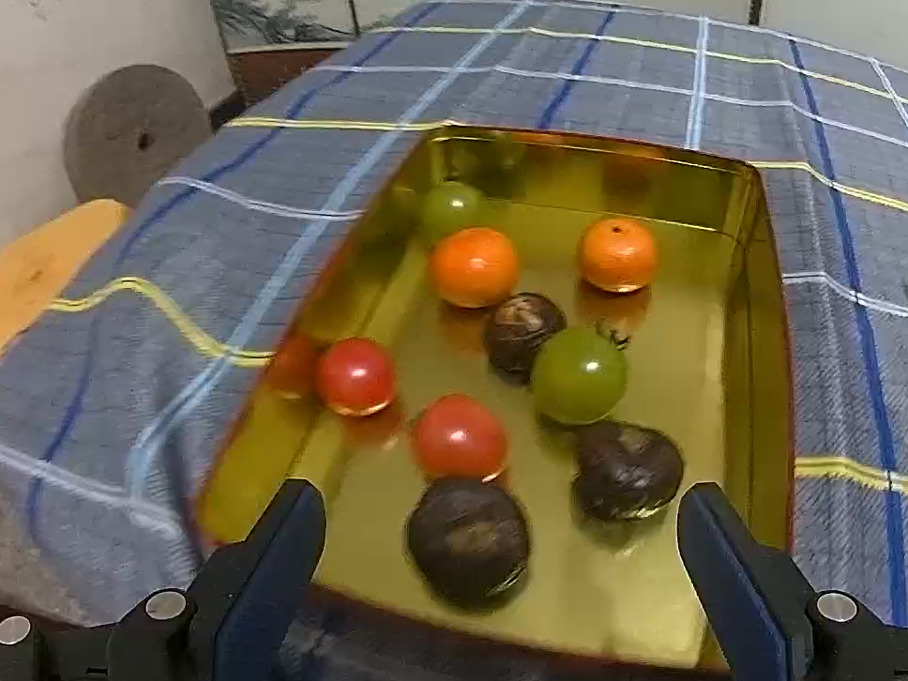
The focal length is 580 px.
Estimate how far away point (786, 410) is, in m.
0.17
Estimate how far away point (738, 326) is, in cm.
25.5
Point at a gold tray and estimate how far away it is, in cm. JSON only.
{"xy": [707, 356], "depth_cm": 24.5}
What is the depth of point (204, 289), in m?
0.28
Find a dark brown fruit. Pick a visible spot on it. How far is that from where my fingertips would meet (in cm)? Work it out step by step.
Where the fingertips would meet: pixel (496, 482), depth ≈ 13.1 cm
Dark brown fruit: pixel (467, 530), depth ≈ 17.0 cm
Ahead = object depth − fingertip depth = 17.0 − 13.1 = 3.9 cm
Right of the fingertips ≈ -0.9 cm
Down from the fingertips ≈ 2.6 cm
Straight-line distance = √(ahead² + right² + down²) = √(3.9² + (-0.9)² + 2.6²) = 4.8 cm
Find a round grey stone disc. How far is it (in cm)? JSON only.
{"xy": [139, 120], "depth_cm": 126.1}
